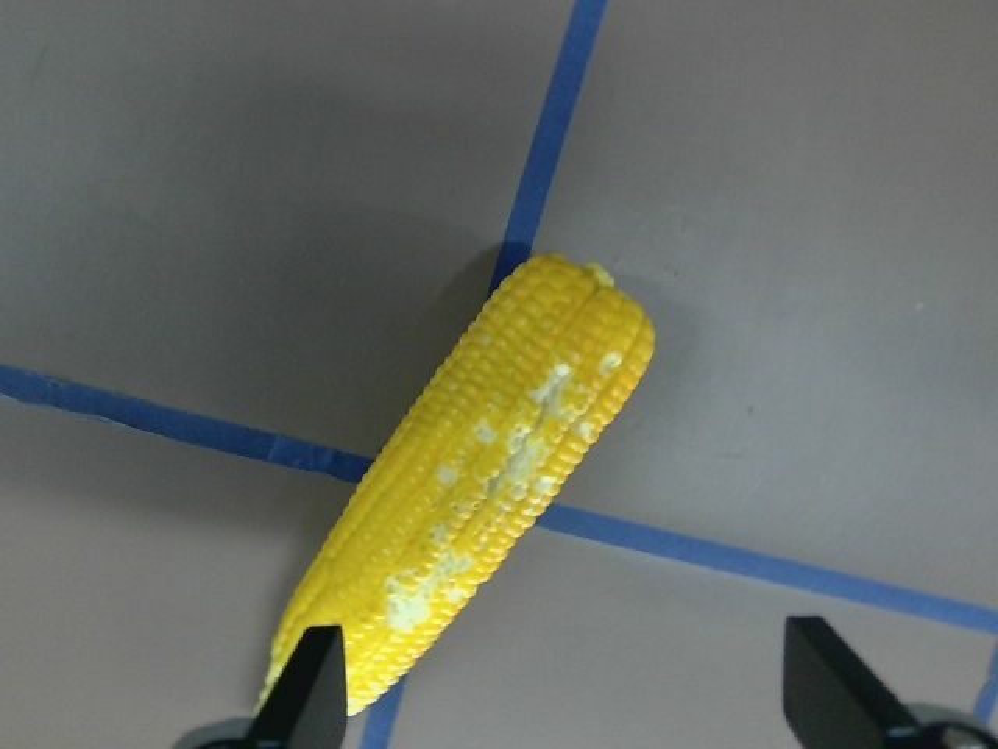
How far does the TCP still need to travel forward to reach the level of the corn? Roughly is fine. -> Roughly 0.05 meters
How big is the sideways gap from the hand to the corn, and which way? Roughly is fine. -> Left: 0.02 meters
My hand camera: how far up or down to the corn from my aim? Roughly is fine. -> Up: 0.02 meters
